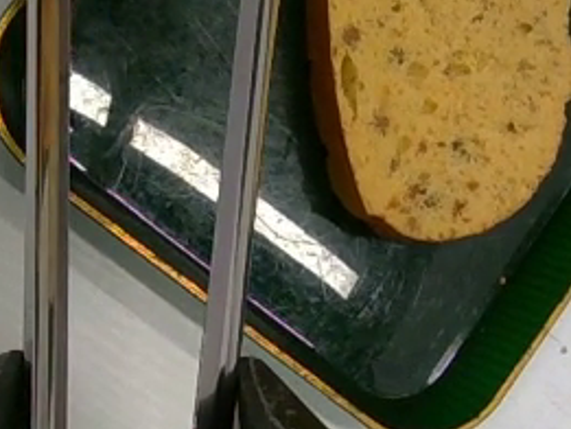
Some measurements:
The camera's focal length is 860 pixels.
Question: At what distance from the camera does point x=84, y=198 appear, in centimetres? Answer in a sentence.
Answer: From where the picture was taken, point x=84, y=198 is about 23.4 cm away.

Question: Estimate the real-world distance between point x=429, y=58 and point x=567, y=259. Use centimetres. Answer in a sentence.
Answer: The vector from point x=429, y=58 to point x=567, y=259 has a length of 7.9 cm.

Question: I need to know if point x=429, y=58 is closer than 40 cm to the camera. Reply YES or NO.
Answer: YES

